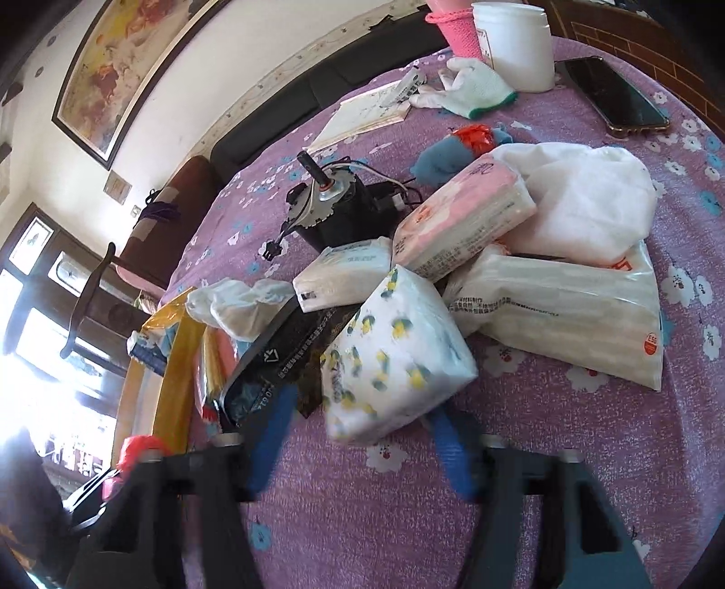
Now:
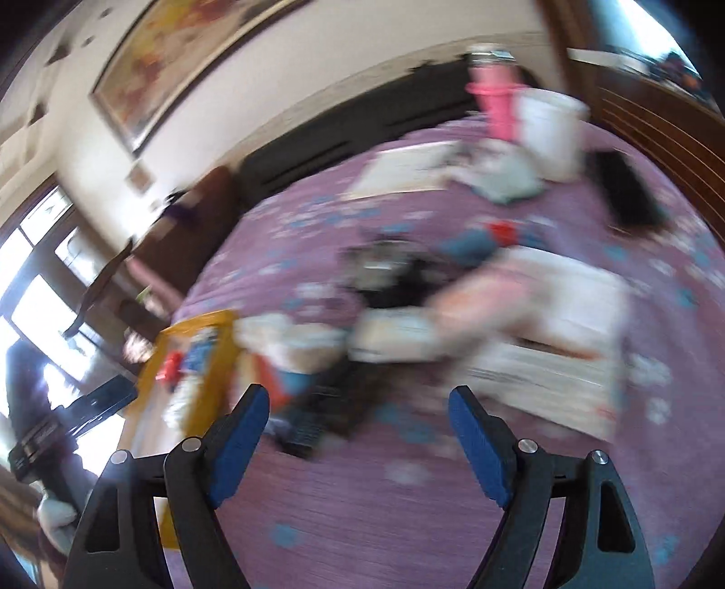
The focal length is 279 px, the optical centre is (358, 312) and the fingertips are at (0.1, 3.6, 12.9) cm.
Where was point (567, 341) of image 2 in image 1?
[585, 246]
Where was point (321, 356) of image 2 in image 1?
[264, 315]
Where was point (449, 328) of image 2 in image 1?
[409, 250]
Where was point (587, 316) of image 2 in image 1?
[607, 208]
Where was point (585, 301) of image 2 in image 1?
[600, 189]
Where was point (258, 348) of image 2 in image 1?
[210, 319]
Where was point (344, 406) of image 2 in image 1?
[293, 372]
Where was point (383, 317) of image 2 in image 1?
[329, 253]
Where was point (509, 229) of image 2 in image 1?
[479, 132]
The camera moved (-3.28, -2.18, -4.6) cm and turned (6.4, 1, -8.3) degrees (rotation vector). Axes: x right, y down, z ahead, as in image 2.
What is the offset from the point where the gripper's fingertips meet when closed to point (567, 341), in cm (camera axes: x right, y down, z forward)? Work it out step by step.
Match in image 1: (585, 246)
Lens distortion: too large to triangulate
Estimated depth: about 13.6 cm
Right of the camera: about 12.9 cm
Down from the camera: about 1.8 cm
From the fingertips = (right, down, depth) - fingertips = (12.9, 1.8, 13.6) - (0.1, 3.6, 12.9) = (12.8, -1.8, 0.7) cm
Is that point where the fingertips would close? no
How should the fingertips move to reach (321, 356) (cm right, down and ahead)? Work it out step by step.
Match in image 1: (264, 315)
Lens distortion: small
With the camera's turn undone = (264, 315) rotated by (-6.4, -1, 8.3) degrees = (256, 332)
Shift in x = 256 - 321 = -65 px
Pixels from centre = 256 - 358 = -102 px
Depth = (focal length * move right - pixels from centre * move ahead) / shift = (279 * (-3.28) - (-102) * (-4.6)) / (-65) = (-915.12 - 469.2) / (-65) = -1384.32 / (-65) = 21.3 cm
Right of the camera = (x - centre x) * depth / focal length = (321 - 358) * 21.3 / 279 = -2.8 cm
Down from the camera = (y - centre y) * depth / focal length = (356 - 312) * 21.3 / 279 = 3.4 cm
From the fingertips = (right, down, depth) - fingertips = (-2.8, 3.4, 21.3) - (0.1, 3.6, 12.9) = (-2.9, -0.2, 8.4) cm
Is that point where the fingertips would close? no
